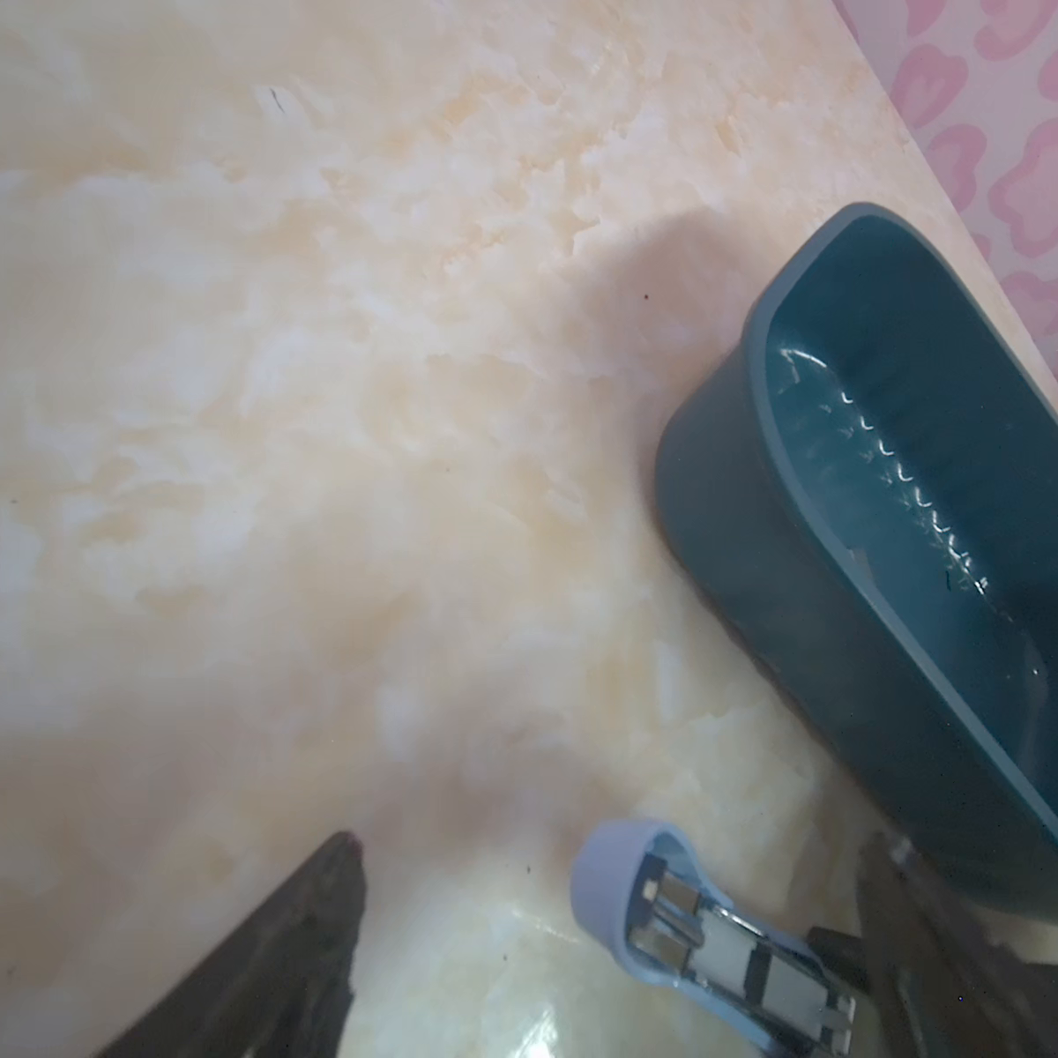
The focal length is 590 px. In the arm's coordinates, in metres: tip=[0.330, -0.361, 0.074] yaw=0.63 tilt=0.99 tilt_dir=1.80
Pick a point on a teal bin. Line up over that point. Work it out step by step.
Teal bin: pixel (901, 531)
Where the gripper would land: (466, 848)
Error right in the picture ≈ 0.195 m
Error up in the picture ≈ 0.116 m
Picture right, in the arm's axes = (cos(yaw), sin(yaw)) = (cos(0.63), sin(0.63)) = (0.808, 0.589)
Picture up, in the arm's axes = (-sin(yaw), cos(yaw)) = (-0.589, 0.808)
Move = error right × picture right + error up × picture up = 0.195 × (0.808, 0.589) + 0.116 × (-0.589, 0.808) = (0.089, 0.209) m
Goal = tip + move = (0.330, -0.361) + (0.089, 0.209) = (0.419, -0.152) m
Distance to move = √(0.089² + 0.209²) = 0.227 m
Lined up before moving (within 0.02 m)? 0.227 ≥ 0.02, so no
